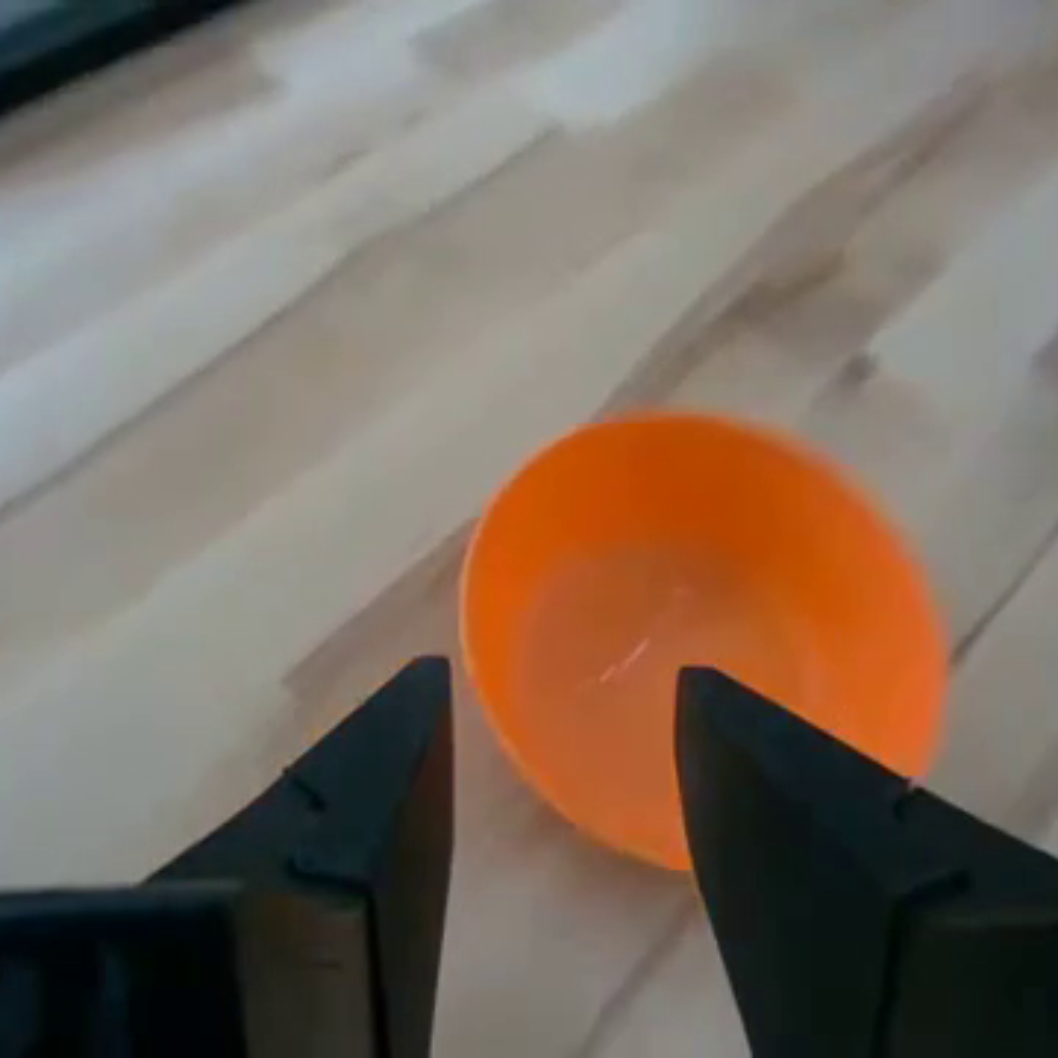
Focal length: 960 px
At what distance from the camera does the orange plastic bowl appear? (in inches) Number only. 11.1
